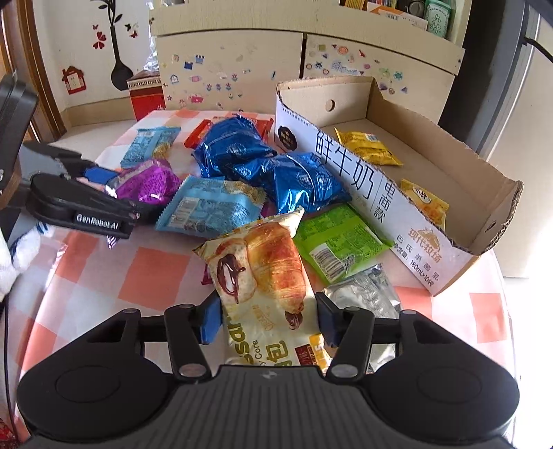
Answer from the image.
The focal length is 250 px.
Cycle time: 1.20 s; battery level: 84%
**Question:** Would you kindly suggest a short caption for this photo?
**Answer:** Robot gripper among colourful snack packets

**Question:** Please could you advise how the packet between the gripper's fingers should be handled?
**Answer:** Grip gently to avoid crushing it

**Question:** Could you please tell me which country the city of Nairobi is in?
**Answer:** Nairobi is in Kenya.

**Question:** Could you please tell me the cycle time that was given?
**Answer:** The cycle time given is 1.20 s.

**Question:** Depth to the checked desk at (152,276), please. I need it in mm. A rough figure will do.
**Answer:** about 207 millimetres

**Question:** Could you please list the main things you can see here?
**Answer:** I can see a black gripper, several colourful snack packets, an open box, a checked tablecloth, a black ladle and part of another robot arm.

